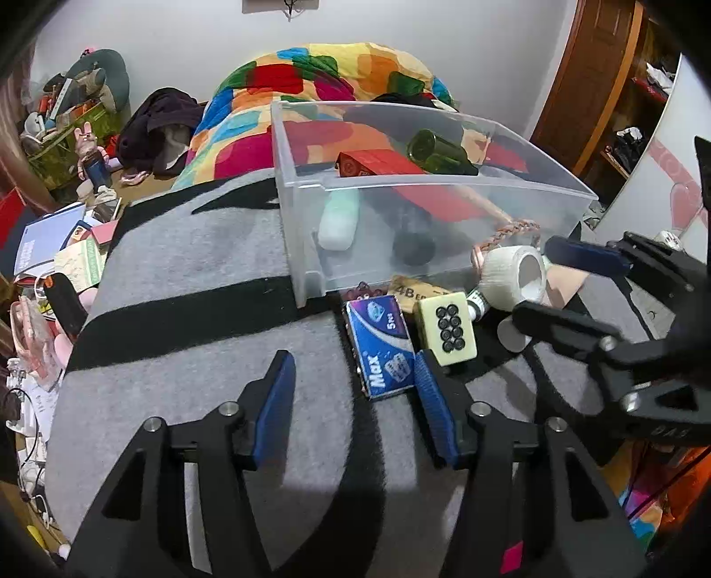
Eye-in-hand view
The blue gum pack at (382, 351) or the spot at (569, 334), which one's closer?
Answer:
The spot at (569, 334).
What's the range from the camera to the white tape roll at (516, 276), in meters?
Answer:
Approximately 0.13 meters.
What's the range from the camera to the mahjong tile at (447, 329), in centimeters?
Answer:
Approximately 12 centimeters.
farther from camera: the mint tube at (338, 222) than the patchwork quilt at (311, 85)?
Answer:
Nope.
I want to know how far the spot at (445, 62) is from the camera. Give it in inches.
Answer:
Approximately 52 inches.
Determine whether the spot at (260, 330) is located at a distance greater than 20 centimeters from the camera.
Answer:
Nope.
